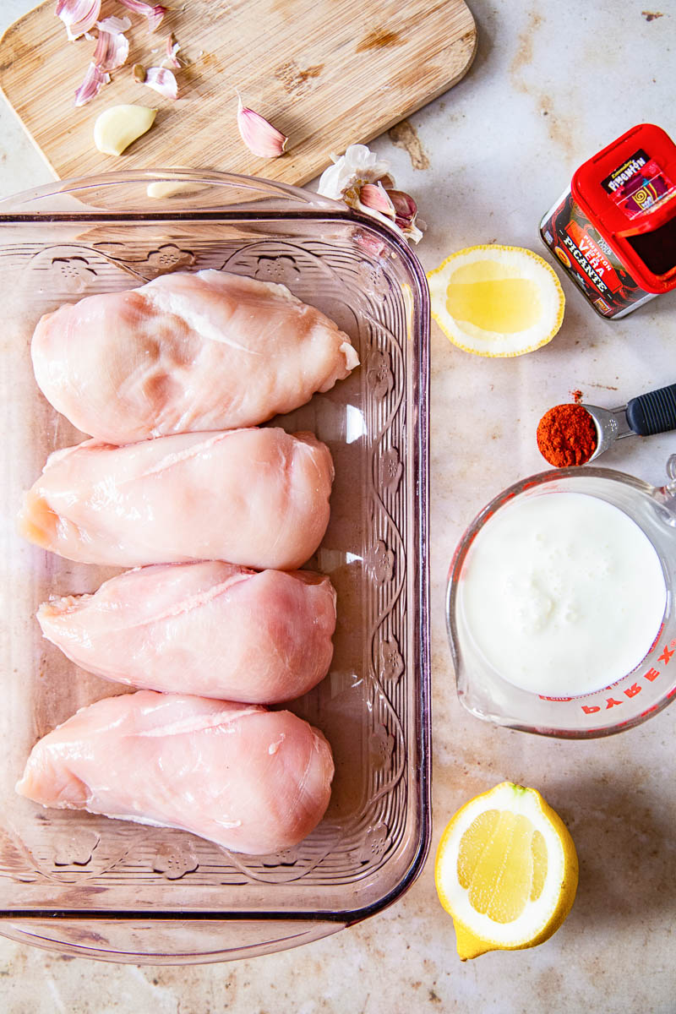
Operator: What's your best estimate of how long the peeled garlic clove at (122, 127) is? Reply in plain English.
Robot: At its longest, the peeled garlic clove at (122, 127) measures roughly 1.4 inches.
Operator: Let's figure out how wide the peeled garlic clove at (122, 127) is. Reply in plain English.
Robot: The peeled garlic clove at (122, 127) is approximately 0.8 inches in width.
Operator: Longest visible extent of the raw chicken breast at (187, 356)? Reply in plain English.
Robot: The actual length of the raw chicken breast at (187, 356) is close to 5.8 inches.
Operator: How much jaw opening does the raw chicken breast at (187, 356) require? Reply in plain English.
Robot: The raw chicken breast at (187, 356) is roughly 2.9 inches across.
